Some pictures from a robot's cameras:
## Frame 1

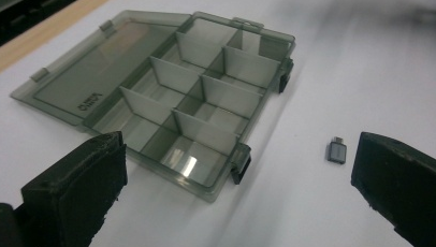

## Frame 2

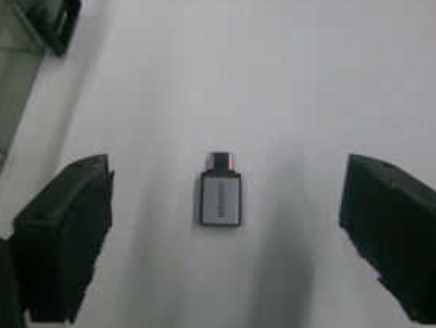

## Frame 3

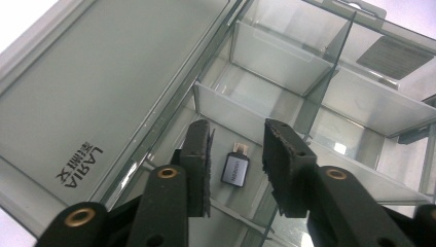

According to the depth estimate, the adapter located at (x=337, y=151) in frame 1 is 21.4 cm from the camera.
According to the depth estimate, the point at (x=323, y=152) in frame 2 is 13.5 cm from the camera.
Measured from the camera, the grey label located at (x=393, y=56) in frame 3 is 15.3 cm away.
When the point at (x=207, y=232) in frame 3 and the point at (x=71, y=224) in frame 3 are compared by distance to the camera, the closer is the point at (x=71, y=224) in frame 3.
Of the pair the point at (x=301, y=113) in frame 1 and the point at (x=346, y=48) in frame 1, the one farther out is the point at (x=346, y=48) in frame 1.
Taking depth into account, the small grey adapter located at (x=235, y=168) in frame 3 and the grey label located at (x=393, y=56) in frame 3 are 13.3 cm apart.
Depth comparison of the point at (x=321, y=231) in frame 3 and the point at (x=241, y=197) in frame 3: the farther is the point at (x=241, y=197) in frame 3.
